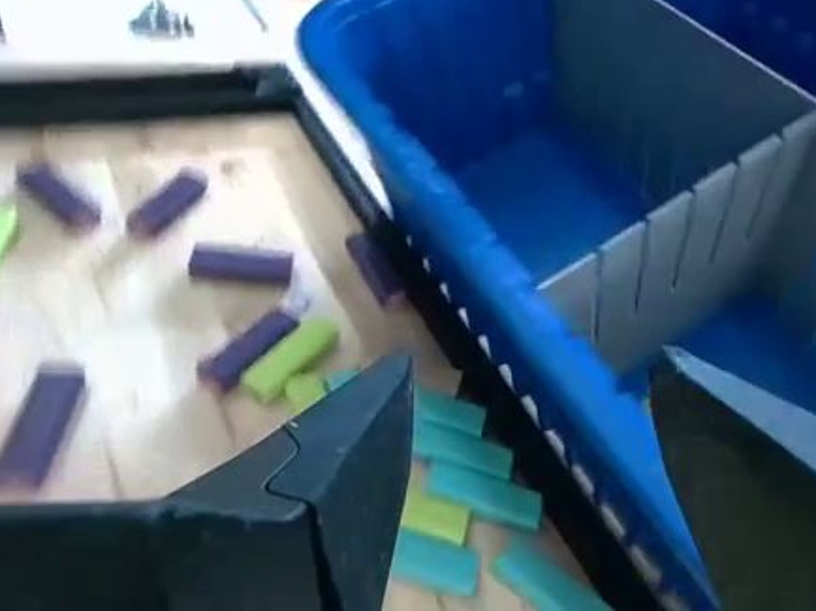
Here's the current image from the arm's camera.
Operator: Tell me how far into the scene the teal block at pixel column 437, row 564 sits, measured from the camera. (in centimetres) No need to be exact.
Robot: 34 centimetres.
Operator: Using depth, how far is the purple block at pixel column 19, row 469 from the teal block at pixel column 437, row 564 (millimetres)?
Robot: 233 millimetres.
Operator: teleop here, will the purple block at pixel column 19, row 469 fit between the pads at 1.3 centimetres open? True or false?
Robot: False.
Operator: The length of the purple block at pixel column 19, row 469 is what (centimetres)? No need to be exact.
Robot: 8 centimetres.
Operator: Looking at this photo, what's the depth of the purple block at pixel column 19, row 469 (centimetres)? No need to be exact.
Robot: 33 centimetres.
